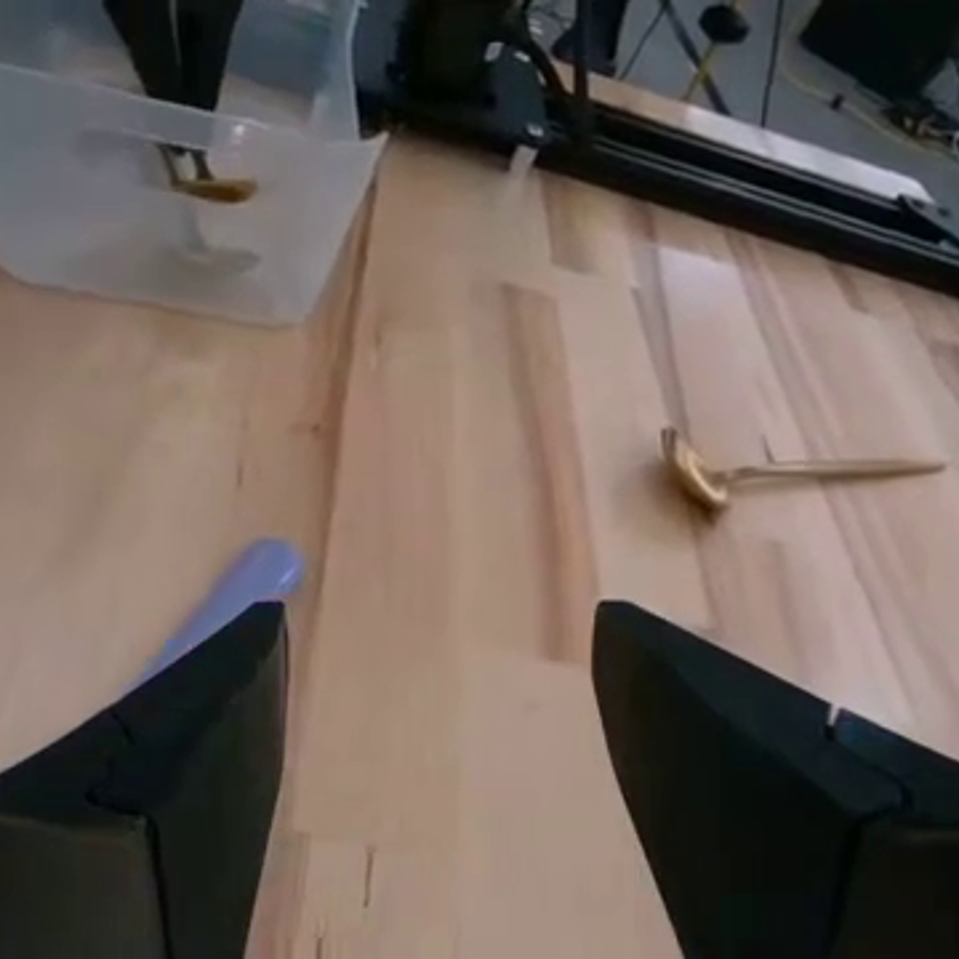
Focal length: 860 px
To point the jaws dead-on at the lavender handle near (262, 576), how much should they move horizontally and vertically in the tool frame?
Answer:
left by 4.3 centimeters, down by 5.6 centimeters
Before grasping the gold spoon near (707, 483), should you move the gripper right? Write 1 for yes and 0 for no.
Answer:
1
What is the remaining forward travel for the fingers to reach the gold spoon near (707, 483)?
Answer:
20.8 centimeters
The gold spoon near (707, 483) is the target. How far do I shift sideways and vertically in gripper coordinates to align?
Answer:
right by 11.5 centimeters, down by 5.8 centimeters
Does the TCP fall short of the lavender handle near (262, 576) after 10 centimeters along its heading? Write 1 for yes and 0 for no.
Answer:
1
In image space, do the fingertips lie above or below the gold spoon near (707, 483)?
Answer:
below
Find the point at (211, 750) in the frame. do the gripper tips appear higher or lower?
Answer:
higher
